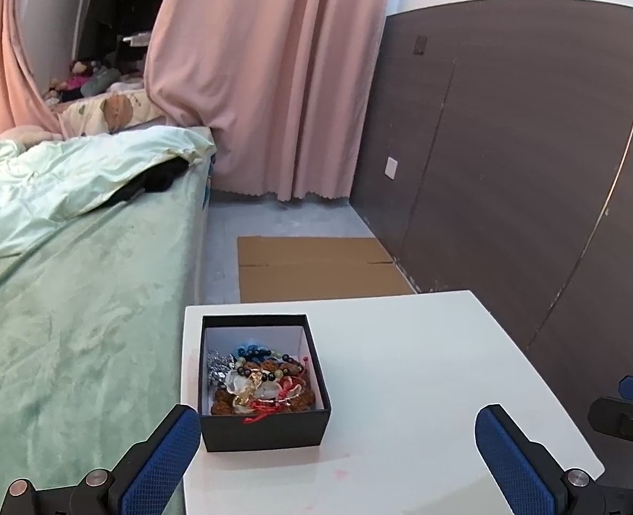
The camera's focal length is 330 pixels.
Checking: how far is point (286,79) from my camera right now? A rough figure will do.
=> 146 cm
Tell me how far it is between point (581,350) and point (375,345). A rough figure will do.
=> 58 cm
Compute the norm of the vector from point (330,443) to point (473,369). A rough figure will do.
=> 21 cm
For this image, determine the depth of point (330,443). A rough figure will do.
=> 26 cm
